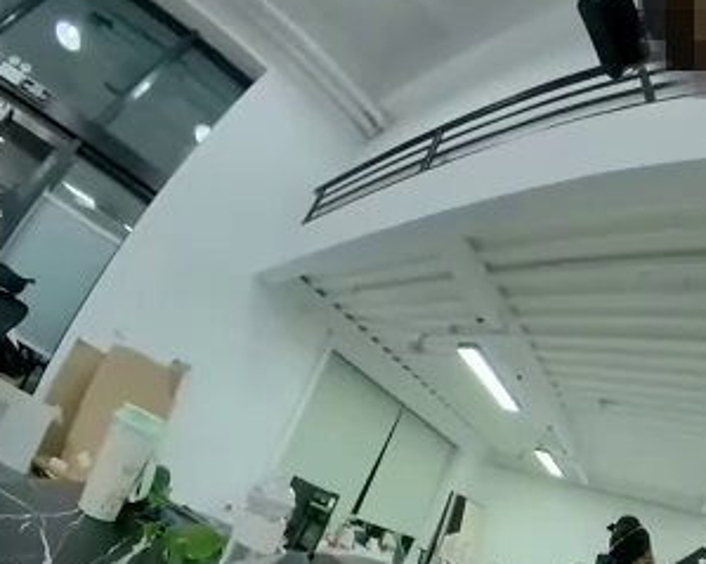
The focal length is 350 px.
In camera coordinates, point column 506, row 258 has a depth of 244 centimeters.
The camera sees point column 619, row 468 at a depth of 410 centimeters.
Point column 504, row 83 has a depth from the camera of 325 centimeters.
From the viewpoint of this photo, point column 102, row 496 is 40 centimeters away.
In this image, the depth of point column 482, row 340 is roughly 326 centimeters.
